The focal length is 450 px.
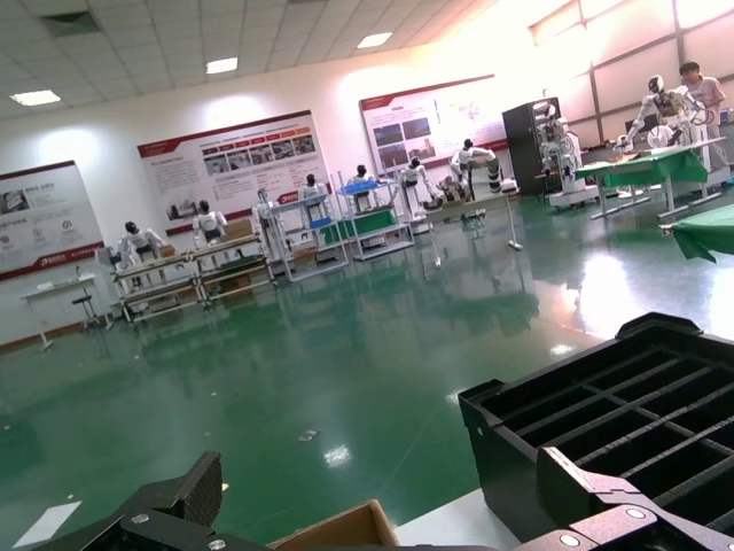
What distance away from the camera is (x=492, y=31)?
7917mm

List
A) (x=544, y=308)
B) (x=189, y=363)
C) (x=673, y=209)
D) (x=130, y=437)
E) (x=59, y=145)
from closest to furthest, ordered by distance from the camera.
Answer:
(x=130, y=437) < (x=544, y=308) < (x=189, y=363) < (x=673, y=209) < (x=59, y=145)

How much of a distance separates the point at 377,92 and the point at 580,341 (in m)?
6.263

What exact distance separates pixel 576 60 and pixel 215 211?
20.607ft

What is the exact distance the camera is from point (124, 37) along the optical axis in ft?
17.025

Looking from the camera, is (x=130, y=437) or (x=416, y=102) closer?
(x=130, y=437)

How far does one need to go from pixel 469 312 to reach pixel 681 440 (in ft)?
10.151

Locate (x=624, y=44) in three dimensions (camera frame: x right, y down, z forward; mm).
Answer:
(3802, -3346, 6495)

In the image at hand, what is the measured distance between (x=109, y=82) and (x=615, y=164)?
6738 millimetres

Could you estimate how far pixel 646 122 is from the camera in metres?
5.554

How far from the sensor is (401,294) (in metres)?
4.523

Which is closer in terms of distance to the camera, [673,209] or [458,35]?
[673,209]

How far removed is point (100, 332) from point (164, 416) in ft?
13.608

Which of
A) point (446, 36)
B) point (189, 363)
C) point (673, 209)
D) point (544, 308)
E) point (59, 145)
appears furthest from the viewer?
point (446, 36)

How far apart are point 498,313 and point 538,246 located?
2.014m

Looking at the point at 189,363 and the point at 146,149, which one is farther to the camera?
the point at 146,149

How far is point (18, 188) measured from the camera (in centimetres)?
629.6

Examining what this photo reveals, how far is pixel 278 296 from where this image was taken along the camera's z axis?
5.825 m

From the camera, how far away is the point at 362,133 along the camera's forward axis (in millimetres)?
7638

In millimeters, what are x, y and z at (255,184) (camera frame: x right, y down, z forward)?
(-1755, -1439, 7258)

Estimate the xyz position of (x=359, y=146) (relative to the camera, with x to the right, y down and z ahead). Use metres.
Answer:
(-0.075, -2.153, 7.629)

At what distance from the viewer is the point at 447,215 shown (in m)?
5.189

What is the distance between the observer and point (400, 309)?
160.49 inches
